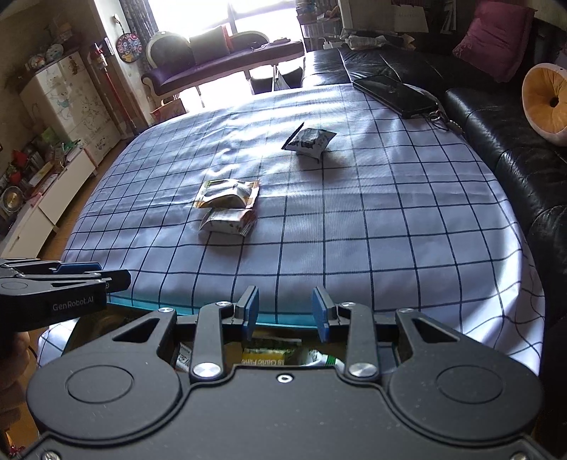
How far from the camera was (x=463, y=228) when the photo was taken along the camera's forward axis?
0.730ft

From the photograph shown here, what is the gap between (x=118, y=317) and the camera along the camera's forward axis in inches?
9.56

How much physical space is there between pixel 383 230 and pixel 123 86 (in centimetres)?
286.2

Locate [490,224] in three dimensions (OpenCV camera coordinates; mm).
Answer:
(213, -8, 216)

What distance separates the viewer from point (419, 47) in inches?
53.81

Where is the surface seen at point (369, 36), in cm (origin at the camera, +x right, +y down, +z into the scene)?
(57.9, -138.1, 142.5)

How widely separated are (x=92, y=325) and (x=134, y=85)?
2.795 metres

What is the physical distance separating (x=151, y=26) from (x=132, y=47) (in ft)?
1.331

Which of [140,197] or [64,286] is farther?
[140,197]

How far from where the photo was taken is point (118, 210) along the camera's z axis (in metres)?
0.367

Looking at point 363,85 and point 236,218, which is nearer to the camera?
point 236,218

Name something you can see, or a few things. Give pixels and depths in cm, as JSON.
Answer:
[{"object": "paired packets", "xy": [228, 209], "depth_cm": 29.0}]

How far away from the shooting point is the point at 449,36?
53.04 inches

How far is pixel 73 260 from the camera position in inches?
12.57

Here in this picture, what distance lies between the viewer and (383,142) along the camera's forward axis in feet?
1.061

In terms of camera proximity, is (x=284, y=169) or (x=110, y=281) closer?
(x=110, y=281)

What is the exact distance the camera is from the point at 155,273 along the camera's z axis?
0.875 ft

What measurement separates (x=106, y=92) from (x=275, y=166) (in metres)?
2.837
